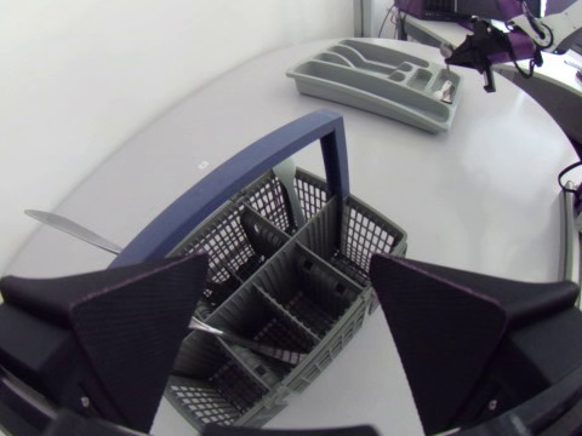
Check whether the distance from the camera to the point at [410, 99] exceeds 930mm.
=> no
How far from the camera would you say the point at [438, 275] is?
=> 6.4cm, roughly.
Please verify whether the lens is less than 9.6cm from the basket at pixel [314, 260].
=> no
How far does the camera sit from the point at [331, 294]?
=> Close to 23.9cm.
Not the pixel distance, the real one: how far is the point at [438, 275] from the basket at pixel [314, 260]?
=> Around 16.2cm.
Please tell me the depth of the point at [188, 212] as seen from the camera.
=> Somewhere near 11.9cm.
